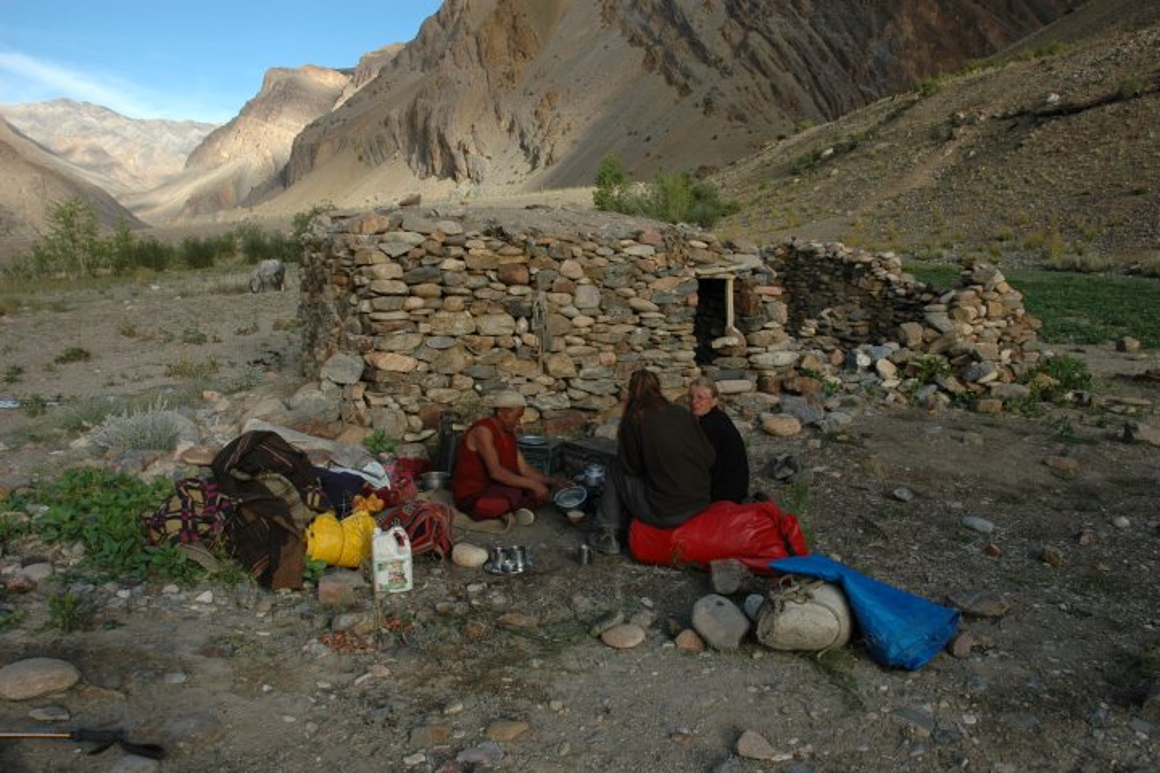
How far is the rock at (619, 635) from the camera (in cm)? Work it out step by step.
Opposite edges: (600, 639), (646, 633)
Real size ≈ 18.5 cm
Size in pixels = √((646 − 600)² + (639 − 633)²) = 46 px
Focal length ≈ 870 px
Depth = focal length × real size / size in pixels = 870 × 18.5 / 46 = 349.9 cm
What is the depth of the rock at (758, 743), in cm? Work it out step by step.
Opposite edges: (736, 740), (777, 754)
Real size ≈ 13.6 cm
Size in pixels = √((777 − 736)² + (754 − 740)²) = 43 px
Depth = focal length × real size / size in pixels = 870 × 13.6 / 43 = 275.2 cm
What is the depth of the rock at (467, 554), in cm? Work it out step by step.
Opposite edges: (451, 555), (488, 555)
Real size ≈ 18.6 cm
Size in pixels = 488 − 451 = 37 px
Depth = focal length × real size / size in pixels = 870 × 18.6 / 37 = 437.4 cm
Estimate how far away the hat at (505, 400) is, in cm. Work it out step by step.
Opposite edges: (488, 399), (525, 399)
Real size ≈ 21.8 cm
Size in pixels = 525 − 488 = 37 px
Depth = focal length × real size / size in pixels = 870 × 21.8 / 37 = 512.6 cm
